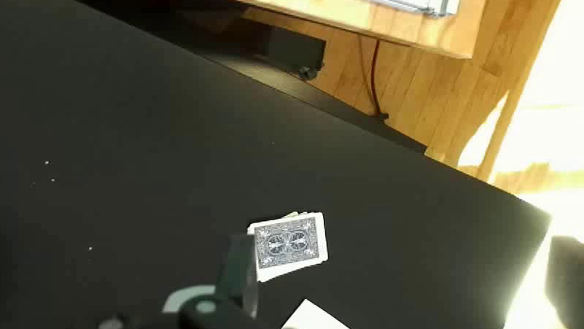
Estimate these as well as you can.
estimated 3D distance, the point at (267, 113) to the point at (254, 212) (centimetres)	12.2
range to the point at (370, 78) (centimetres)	150.8
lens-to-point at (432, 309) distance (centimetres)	73.2
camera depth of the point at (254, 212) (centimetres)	65.7
